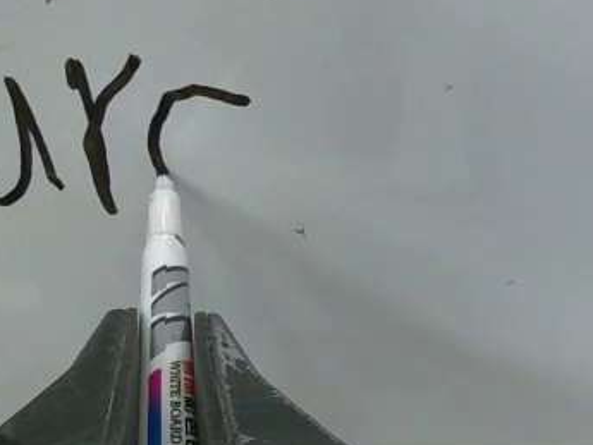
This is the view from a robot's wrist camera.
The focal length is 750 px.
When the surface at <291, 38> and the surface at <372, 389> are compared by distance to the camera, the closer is the surface at <291, 38>.
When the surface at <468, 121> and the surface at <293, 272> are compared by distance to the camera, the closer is the surface at <468, 121>.
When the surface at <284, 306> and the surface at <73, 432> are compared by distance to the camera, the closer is the surface at <73, 432>.
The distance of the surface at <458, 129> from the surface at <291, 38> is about 0.04 meters.
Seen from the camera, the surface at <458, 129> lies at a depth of 0.18 meters.
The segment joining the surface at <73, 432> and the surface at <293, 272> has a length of 0.13 meters.
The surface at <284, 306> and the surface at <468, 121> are 0.07 meters apart.
